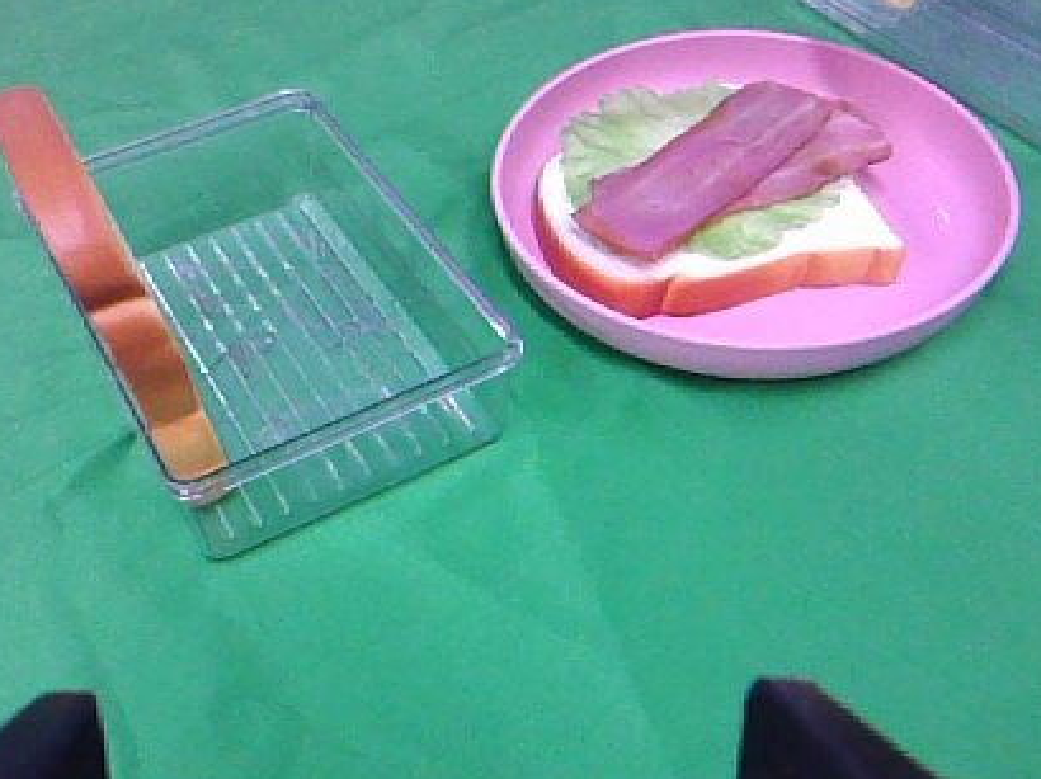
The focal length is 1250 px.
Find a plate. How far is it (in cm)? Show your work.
Pixel: (948, 194)
Opposite edges: (493, 204), (1019, 204)
Apparent size = 1019 - 493 = 526 px
Real size ≈ 20.8 cm
Distance = focal length × real size / apparent size = 1250 × 20.8 / 526 = 49.4 cm
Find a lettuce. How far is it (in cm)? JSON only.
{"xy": [633, 120], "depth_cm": 55.4}
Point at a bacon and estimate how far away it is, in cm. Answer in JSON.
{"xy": [643, 209], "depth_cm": 50.1}
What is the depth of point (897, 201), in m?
0.54
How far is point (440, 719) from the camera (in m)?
0.40
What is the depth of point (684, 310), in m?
0.50
